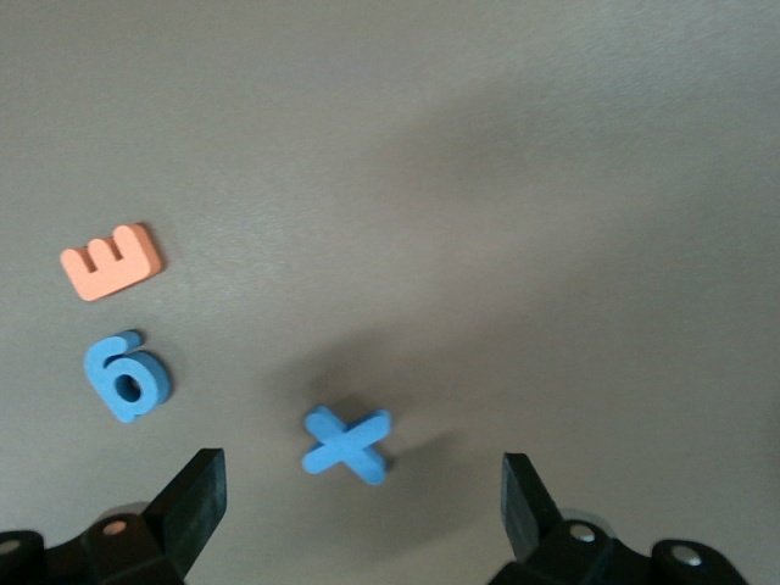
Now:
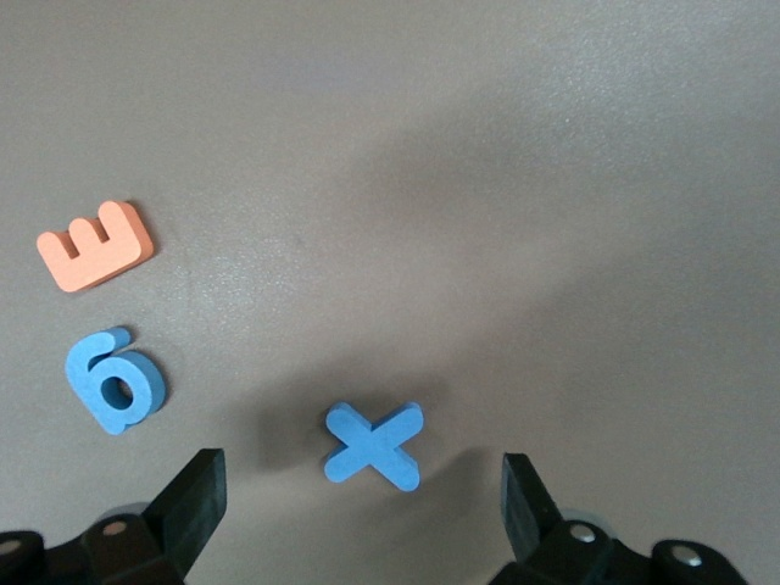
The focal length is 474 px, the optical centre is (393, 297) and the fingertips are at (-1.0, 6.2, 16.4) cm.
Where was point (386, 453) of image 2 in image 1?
[356, 452]
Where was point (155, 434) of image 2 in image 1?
[160, 423]
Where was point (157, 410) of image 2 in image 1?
[162, 403]
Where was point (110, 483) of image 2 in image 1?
[120, 461]
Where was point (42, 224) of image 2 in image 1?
[64, 241]
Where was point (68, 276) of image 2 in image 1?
[87, 287]
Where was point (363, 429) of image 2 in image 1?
[337, 431]
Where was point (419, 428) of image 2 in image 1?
[386, 432]
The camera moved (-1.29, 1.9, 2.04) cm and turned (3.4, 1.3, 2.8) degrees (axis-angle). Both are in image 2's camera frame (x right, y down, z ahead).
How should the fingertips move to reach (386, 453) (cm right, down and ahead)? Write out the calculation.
Same point in image 1: (356, 452)
Lens distortion: small
Without the rotation = (356, 452) rotated by (-3.4, -1.3, -2.8) degrees = (353, 486)
Shift in x = 353 − 386 = -33 px
Pixels from centre = 353 − 393 = -40 px
Depth = (focal length × move right − pixels from centre × move ahead) ÷ shift = (474 × (-1.29) − (-40) × 2.04) ÷ (-33) = (-611.46 − (-81.6)) ÷ (-33) = -529.86 ÷ (-33) = 16.1 cm
Right of the camera = (x − centre x) × depth ÷ focal length = (386 − 393) × 16.1 ÷ 474 = -0.2 cm
Down from the camera = (y − centre y) × depth ÷ focal length = (453 − 297) × 16.1 ÷ 474 = 5.3 cm
Offset = (right, down, depth) − fingertips = (-0.2, 5.3, 16.1) − (-1.0, 6.2, 16.4) = (0.8, -0.9, -0.3) cm
Between the fingers? yes
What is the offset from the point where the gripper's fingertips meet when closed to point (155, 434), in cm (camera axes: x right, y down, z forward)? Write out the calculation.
Same point in image 1: (160, 423)
Lens distortion: small
Without the rotation = (160, 423) rotated by (-3.4, -1.3, -2.8) degrees = (149, 467)
Shift in y = 467 − 434 = 33 px
Pixels from centre = 467 − 297 = 170 px
Depth = (focal length × move down − pixels from centre × move ahead) ÷ shift = (474 × 1.9 − 170 × 2.04) ÷ 33 = (900.6 − 346.8) ÷ 33 = 553.8 ÷ 33 = 16.8 cm
Right of the camera = (x − centre x) × depth ÷ focal length = (155 − 393) × 16.8 ÷ 474 = -8.4 cm
Down from the camera = (y − centre y) × depth ÷ focal length = (434 − 297) × 16.8 ÷ 474 = 4.9 cm
Offset = (right, down, depth) − fingertips = (-8.4, 4.9, 16.8) − (-1.0, 6.2, 16.4) = (-7.4, -1.3, 0.4) cm
Between the fingers? no
